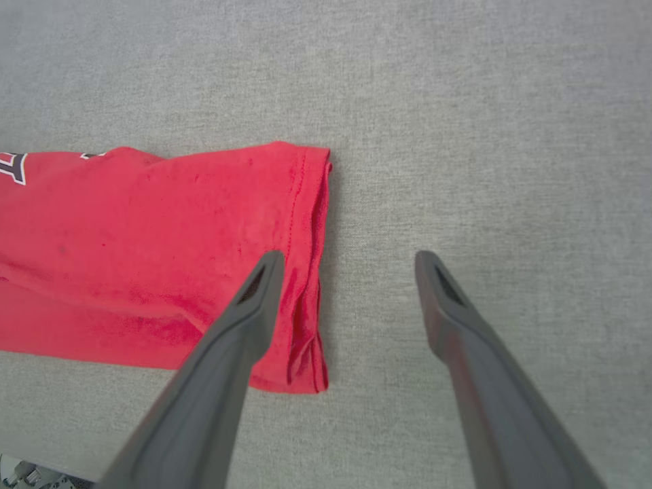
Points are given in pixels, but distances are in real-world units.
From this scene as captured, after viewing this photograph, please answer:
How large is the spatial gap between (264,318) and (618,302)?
16.2cm

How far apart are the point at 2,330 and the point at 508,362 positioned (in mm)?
325

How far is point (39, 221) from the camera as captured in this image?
8.99 inches

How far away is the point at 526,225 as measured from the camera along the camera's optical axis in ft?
0.518

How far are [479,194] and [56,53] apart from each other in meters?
0.361

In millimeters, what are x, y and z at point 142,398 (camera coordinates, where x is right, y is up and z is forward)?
(-112, -94, 206)

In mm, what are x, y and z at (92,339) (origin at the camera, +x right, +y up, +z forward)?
(-148, -61, 216)

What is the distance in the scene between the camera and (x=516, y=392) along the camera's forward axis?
61 millimetres

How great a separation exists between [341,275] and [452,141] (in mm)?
93

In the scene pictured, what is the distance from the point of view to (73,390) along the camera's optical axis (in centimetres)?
22.4

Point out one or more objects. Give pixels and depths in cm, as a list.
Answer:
- garment (135, 250): 20.2 cm

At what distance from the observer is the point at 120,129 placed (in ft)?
0.776

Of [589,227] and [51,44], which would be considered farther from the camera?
[51,44]

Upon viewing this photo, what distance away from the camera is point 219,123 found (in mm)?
212

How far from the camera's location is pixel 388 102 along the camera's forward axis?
186 mm

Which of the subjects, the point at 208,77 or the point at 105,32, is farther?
the point at 105,32

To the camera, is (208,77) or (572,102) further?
(208,77)

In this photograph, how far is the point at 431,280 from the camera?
0.290ft
